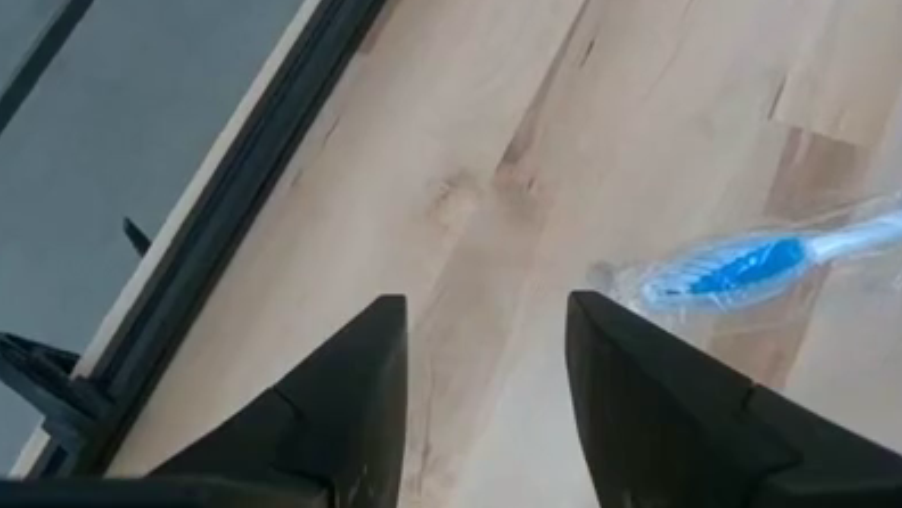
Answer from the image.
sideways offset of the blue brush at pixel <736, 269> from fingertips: right 4.6 cm
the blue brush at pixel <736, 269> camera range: 13.4 cm
